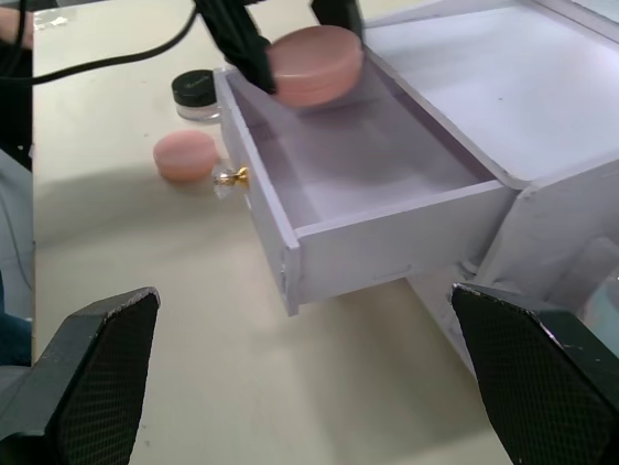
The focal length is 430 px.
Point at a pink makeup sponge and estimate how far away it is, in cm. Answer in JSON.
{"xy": [186, 153], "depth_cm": 36.0}
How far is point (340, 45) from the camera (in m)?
0.219
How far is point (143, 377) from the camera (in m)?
0.087
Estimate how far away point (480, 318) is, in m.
0.090
